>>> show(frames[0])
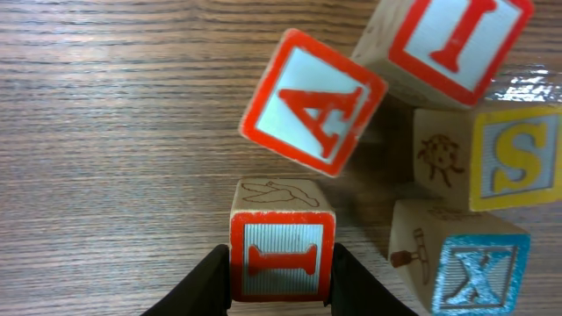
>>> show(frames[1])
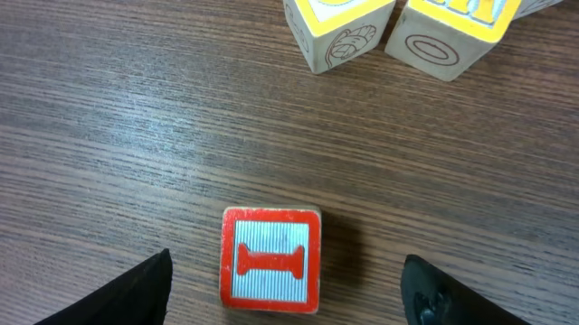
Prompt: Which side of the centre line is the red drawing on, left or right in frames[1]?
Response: Right

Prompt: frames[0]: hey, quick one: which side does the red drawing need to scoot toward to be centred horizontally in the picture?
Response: Left

